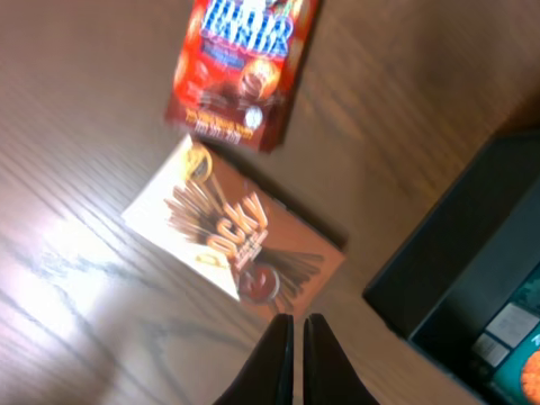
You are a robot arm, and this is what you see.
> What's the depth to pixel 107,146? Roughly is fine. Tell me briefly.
I'd estimate 28 centimeters.
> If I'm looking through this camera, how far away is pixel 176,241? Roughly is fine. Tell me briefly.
Estimated at 26 centimeters.
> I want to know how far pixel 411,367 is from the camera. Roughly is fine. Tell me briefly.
The camera is 32 centimeters from pixel 411,367.
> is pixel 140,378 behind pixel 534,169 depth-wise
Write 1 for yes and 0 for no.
1
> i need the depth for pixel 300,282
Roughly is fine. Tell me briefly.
27 centimeters from the camera.
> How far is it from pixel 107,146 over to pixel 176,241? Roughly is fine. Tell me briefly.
It's about 9 centimeters.
